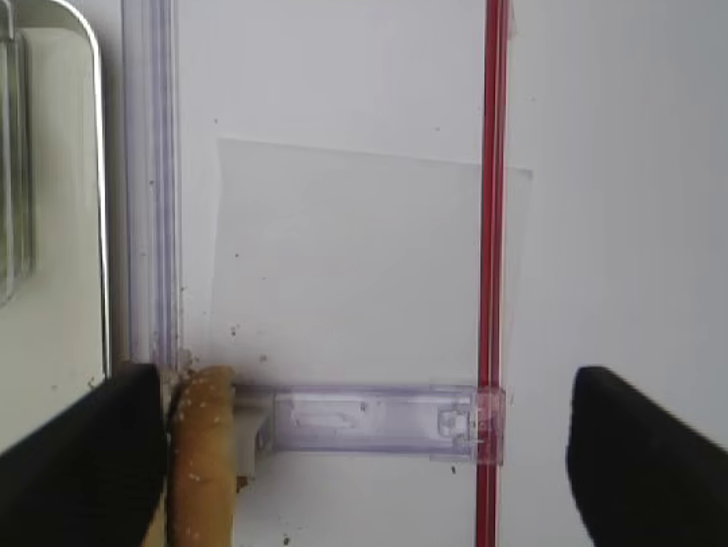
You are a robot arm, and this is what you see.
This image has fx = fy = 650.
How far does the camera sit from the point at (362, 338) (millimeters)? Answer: 338 millimeters from the camera.
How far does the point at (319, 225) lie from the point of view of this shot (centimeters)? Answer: Roughly 33.0 centimeters.
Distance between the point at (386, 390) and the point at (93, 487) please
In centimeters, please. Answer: Just about 25.2 centimeters.
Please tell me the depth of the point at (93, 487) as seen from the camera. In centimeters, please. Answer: Its depth is about 9.5 centimeters.
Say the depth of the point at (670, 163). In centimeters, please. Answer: Close to 32.1 centimeters.
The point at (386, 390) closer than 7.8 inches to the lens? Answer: no
